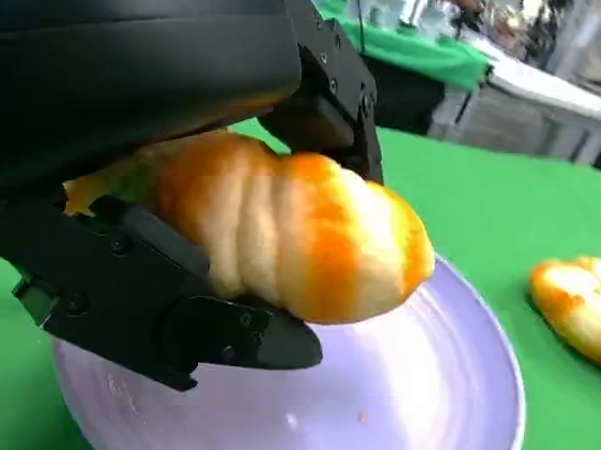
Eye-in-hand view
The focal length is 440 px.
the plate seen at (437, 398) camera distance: 19 centimetres
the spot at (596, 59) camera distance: 245 centimetres
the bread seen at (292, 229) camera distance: 11 centimetres
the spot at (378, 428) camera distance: 17 centimetres
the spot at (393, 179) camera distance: 42 centimetres
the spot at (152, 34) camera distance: 6 centimetres
